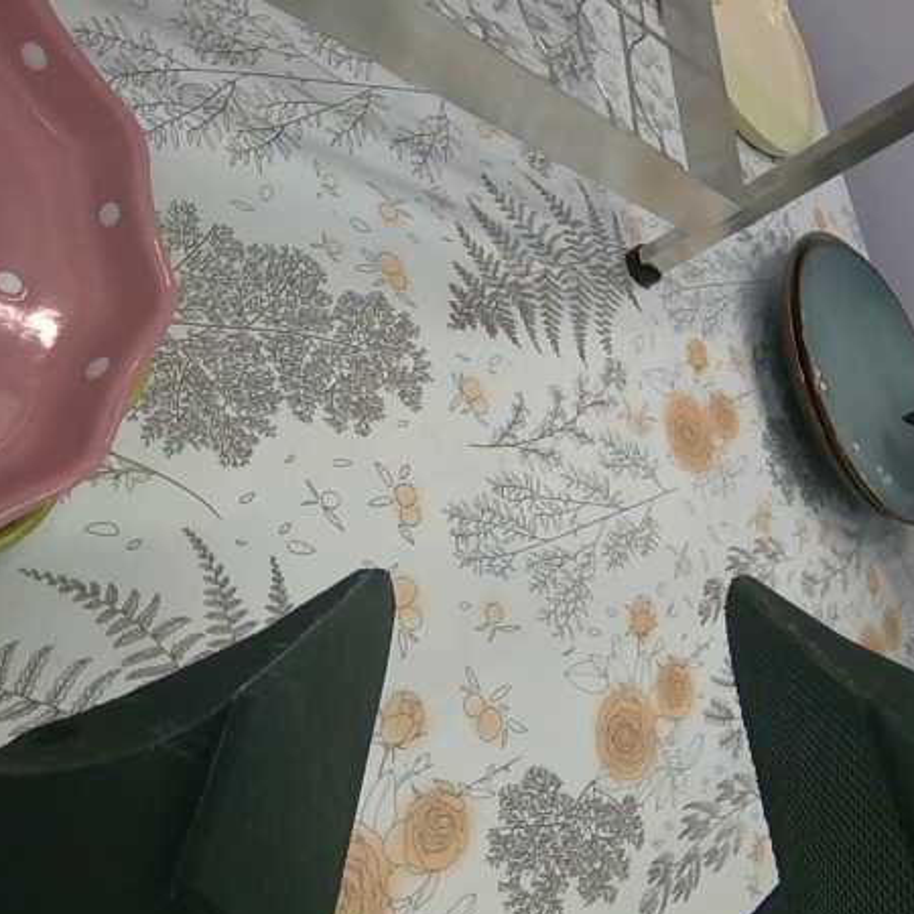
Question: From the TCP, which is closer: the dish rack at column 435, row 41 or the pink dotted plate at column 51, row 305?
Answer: I'd say the pink dotted plate.

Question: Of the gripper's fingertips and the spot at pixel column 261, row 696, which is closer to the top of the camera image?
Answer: The gripper's fingertips are closer to the top edge than the spot at pixel column 261, row 696.

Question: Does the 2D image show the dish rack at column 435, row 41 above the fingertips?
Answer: Yes.

